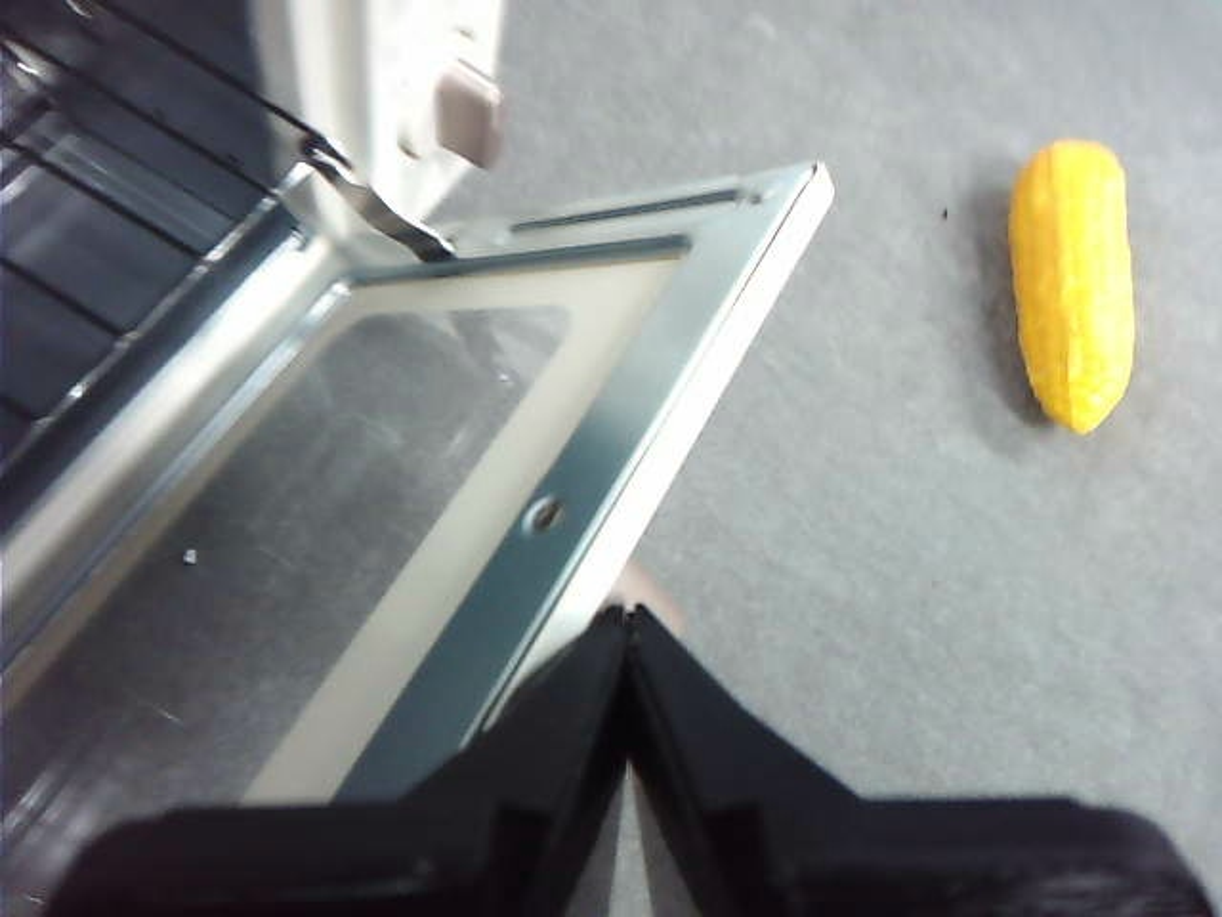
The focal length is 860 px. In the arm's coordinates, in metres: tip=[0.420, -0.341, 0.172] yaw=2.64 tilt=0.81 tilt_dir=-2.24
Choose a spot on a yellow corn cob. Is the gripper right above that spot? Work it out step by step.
Yellow corn cob: at (1074, 281)
Going straight down, the gripper lands at: (541, 772)
Gap right in the image ≈ 0.204 m
Gap up in the image ≈ 0.186 m
Image right, in the arm's axes = (cos(yaw), sin(yaw)) = (cos(2.64), sin(2.64)) = (-0.877, 0.481)
Image up, in the arm's axes = (-sin(yaw), cos(yaw)) = (-0.481, -0.877)
Move = gap right × image right + gap up × image up = 0.204 × (-0.877, 0.481) + 0.186 × (-0.481, -0.877) = (-0.268, -0.065) m
New position = tip + move = (0.420, -0.341) + (-0.268, -0.065) = (0.152, -0.406) m
Length of the move = √((-0.268)² + (-0.065)²) = 0.276 m
Lined up (within 0.02 m)? 0.276 ≥ 0.02, so no
